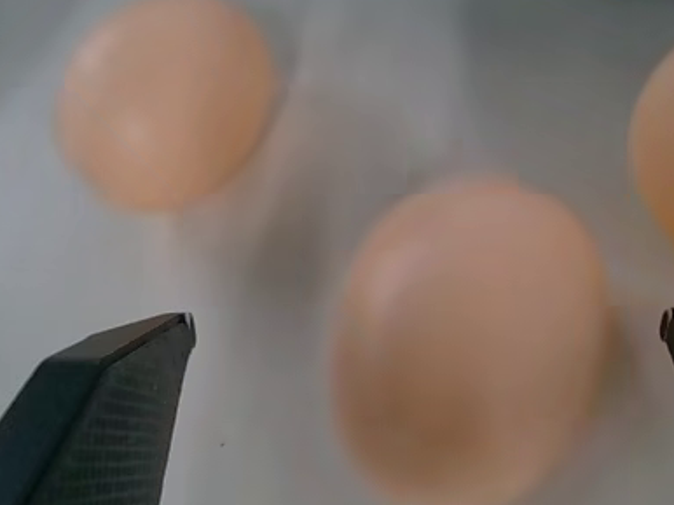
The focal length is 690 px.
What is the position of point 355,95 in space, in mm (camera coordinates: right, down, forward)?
(5, -36, 161)

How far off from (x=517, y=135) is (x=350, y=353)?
6.1cm

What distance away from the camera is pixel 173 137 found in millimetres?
141

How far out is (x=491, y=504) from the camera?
9.5 cm

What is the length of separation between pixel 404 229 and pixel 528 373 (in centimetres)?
2.8

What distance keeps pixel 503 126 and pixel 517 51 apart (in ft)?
0.063

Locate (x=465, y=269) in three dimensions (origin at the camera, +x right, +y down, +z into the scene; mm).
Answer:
(18, 2, 94)

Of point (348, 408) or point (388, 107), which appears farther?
point (388, 107)

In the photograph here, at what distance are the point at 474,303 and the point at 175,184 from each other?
7.7 cm

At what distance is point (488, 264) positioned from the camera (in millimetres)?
93

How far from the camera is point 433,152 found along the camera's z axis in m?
0.145

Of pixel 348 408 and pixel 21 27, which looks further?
pixel 21 27

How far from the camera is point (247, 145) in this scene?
0.502 ft

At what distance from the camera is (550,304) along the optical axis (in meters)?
0.092

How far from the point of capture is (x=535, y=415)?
9.0cm

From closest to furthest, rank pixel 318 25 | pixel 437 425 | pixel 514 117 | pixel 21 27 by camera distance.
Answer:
pixel 437 425
pixel 514 117
pixel 318 25
pixel 21 27

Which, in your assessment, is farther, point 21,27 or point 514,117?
point 21,27

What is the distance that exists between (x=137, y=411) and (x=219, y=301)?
0.224 ft

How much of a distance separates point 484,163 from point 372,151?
2.6 cm

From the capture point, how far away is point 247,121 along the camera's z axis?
150mm

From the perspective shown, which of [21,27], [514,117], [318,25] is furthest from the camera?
[21,27]

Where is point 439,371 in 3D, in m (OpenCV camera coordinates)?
(0.014, 0.016, 0.091)

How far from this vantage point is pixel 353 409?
0.102 meters
